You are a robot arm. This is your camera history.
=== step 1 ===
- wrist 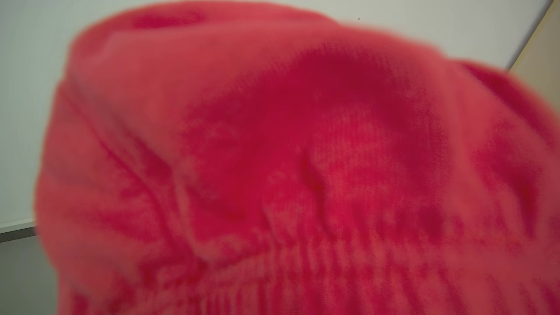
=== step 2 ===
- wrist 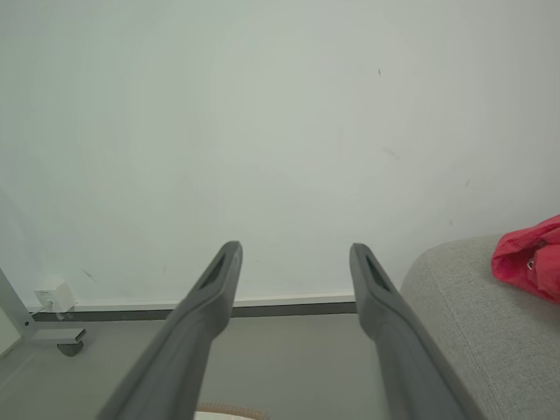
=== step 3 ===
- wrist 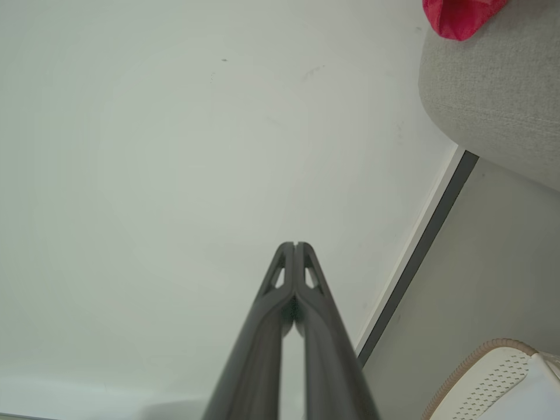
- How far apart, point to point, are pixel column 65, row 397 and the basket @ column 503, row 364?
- ~51.9 in
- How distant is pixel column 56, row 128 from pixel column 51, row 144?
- It comes to 1.5 in.
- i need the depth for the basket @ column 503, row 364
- About 14.8 in from the camera.
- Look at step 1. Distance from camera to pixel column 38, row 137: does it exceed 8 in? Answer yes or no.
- Yes
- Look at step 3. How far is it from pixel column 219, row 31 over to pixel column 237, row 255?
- Estimated: 18.9 in.
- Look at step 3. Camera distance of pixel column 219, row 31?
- Pixel column 219, row 31 sits about 21.2 in away.
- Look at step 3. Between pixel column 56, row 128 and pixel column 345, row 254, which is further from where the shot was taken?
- Pixel column 345, row 254 is deeper.
